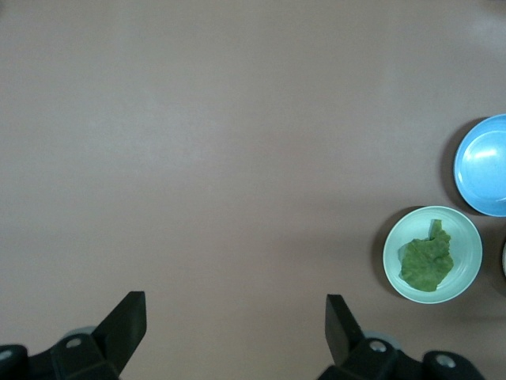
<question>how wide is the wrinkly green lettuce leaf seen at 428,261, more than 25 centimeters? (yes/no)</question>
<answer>No</answer>
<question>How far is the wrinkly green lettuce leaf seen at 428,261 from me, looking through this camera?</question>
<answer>61.6 centimeters</answer>
